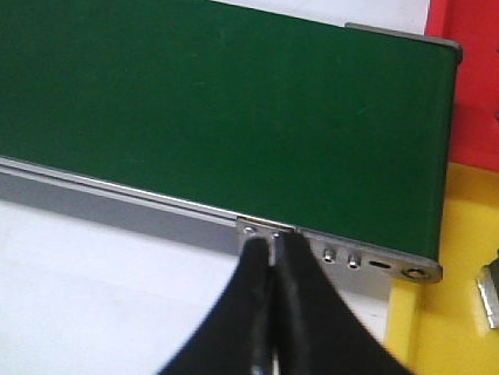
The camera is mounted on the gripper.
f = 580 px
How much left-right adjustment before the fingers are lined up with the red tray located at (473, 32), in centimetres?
16.0 centimetres to the right.

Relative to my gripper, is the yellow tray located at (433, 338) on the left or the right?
Right.

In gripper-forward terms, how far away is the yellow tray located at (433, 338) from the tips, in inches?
7.2 inches.

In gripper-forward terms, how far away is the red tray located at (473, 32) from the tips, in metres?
0.373 metres.

